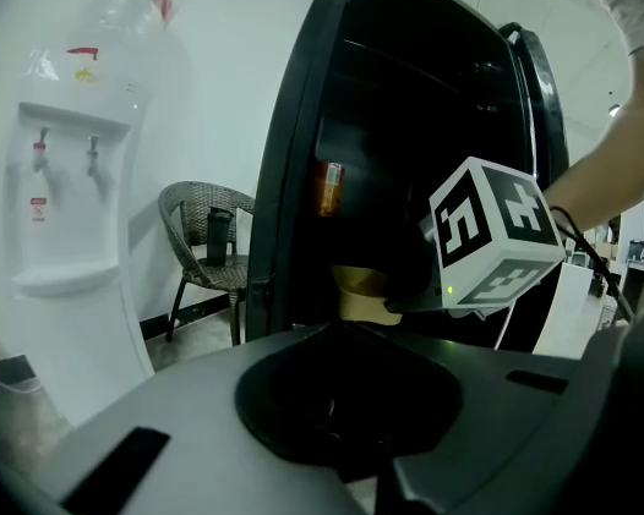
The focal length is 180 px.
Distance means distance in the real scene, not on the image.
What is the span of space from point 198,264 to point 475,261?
0.550 m

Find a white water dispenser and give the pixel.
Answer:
[66, 181]

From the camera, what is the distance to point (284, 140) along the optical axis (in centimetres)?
12.3

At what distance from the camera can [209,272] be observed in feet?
1.851

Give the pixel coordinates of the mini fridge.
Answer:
[432, 94]

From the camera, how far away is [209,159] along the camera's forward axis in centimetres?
70.4

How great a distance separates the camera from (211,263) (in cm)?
66.5

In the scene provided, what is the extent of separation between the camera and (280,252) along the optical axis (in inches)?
5.76

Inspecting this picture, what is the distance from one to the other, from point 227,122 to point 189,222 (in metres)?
0.508

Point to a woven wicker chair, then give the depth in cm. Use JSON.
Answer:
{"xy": [194, 230], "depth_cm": 66.3}

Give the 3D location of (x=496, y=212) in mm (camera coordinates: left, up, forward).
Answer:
(-97, 22, 75)

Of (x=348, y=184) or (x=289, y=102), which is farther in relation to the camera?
(x=348, y=184)

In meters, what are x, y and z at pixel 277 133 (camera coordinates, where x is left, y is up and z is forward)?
(0.036, 0.094, 0.121)

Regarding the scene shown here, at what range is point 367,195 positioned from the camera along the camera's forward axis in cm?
45.0

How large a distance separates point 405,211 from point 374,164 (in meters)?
0.157

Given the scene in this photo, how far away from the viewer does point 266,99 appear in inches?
32.70

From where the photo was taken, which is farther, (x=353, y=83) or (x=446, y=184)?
(x=353, y=83)

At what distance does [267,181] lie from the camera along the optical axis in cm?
13.0

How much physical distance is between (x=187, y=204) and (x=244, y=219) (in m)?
0.310

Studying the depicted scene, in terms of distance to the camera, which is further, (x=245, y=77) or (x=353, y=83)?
(x=245, y=77)
